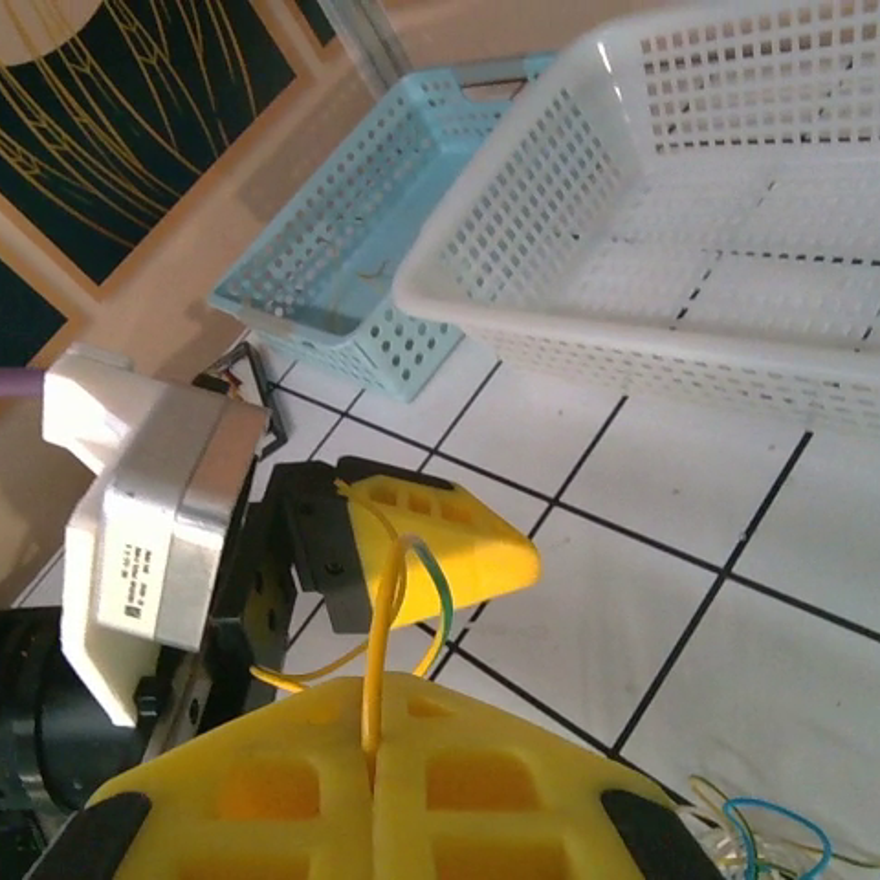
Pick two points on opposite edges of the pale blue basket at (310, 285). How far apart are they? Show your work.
Real span ≈ 29.7 cm
Opposite edges: (302, 358), (546, 56)
Apparent span = √((546 - 302)² + (358 - 56)²) = 388 px
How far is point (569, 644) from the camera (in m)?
0.361
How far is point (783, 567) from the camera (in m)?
0.327
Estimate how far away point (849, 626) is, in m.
0.300
